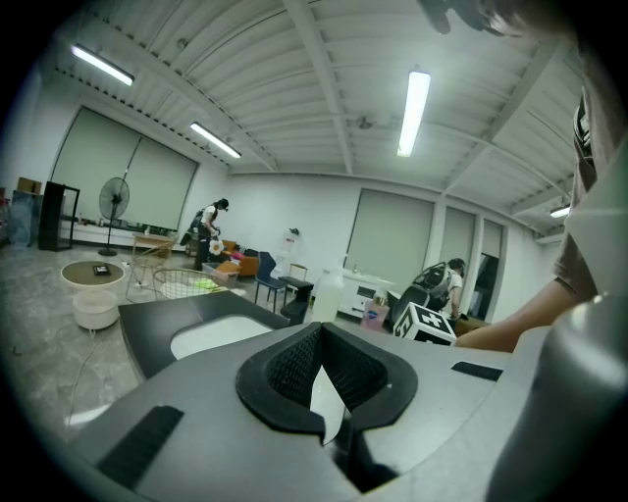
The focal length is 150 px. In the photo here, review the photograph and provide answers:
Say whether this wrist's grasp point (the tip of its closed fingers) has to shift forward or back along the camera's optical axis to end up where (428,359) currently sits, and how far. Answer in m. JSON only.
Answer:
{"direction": "back", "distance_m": 0.061}

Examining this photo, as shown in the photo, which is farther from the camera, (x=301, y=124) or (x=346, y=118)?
(x=301, y=124)

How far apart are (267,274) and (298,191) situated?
2.098 metres

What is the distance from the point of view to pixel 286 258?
2.893 m

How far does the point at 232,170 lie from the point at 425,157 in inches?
194.46

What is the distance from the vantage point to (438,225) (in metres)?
2.411

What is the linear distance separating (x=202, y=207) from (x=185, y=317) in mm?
4573

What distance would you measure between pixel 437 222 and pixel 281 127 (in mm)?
3356

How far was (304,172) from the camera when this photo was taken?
312.6 centimetres

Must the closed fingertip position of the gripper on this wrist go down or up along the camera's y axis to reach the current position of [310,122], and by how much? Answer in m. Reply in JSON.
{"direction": "up", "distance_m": 2.037}

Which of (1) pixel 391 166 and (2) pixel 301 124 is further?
(1) pixel 391 166

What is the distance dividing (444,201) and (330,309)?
3422 mm

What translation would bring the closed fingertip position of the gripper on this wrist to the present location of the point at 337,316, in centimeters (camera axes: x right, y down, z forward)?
(31.2, 103.6, 222.4)

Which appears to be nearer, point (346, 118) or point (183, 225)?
point (346, 118)

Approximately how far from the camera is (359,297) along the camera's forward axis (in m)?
2.289

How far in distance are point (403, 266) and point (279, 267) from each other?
8.029 ft

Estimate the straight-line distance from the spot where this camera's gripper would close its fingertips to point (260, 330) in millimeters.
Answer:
450

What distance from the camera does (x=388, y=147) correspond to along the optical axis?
1.995 m

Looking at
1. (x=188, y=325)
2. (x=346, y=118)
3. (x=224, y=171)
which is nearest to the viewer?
(x=188, y=325)

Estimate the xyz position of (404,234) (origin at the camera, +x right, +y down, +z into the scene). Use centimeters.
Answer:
(172.0, -31.4, 269.0)

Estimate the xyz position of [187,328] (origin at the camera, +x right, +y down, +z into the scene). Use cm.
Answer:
(-36.6, 22.2, 31.1)

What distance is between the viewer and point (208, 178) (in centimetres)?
347.8

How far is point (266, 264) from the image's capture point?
2152 mm

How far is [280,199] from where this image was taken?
11.211ft

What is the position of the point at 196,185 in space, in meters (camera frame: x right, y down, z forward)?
(-3.327, -1.791, 3.232)

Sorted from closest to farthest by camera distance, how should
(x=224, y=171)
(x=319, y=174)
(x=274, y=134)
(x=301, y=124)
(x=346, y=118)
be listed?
(x=346, y=118) → (x=301, y=124) → (x=274, y=134) → (x=319, y=174) → (x=224, y=171)

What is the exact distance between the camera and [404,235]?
8.819 ft
